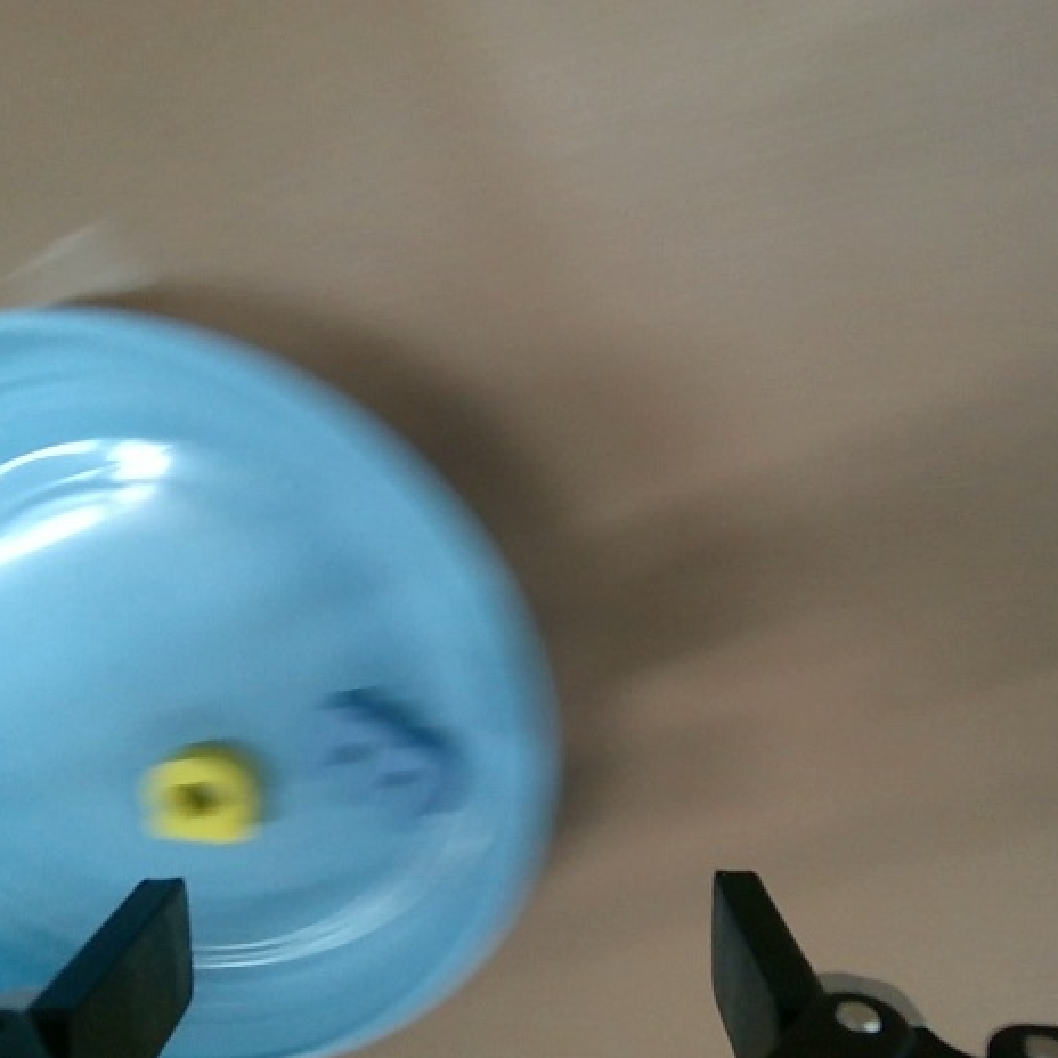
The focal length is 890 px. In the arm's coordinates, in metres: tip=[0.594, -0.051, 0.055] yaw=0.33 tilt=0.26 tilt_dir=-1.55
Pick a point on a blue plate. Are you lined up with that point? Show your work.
Blue plate: at (1, 571)
Going straight down, the gripper lands at: (483, 750)
Error right in the picture ≈ -0.117 m
Error up in the picture ≈ 0.042 m
Picture right, in the arm's axes = (cos(yaw), sin(yaw)) = (cos(0.33), sin(0.33)) = (0.946, 0.324)
Picture up, in the arm's axes = (-sin(yaw), cos(yaw)) = (-0.324, 0.946)
Move = error right × picture right + error up × picture up = -0.117 × (0.946, 0.324) + 0.042 × (-0.324, 0.946) = (-0.124, 0.002) m
Goal = tip + move = (0.594, -0.051) + (-0.124, 0.002) = (0.470, -0.049) m
Length of the move = √((-0.124)² + 0.002²) = 0.124 m
Lined up (within 0.02 m)? 0.124 ≥ 0.02, so no
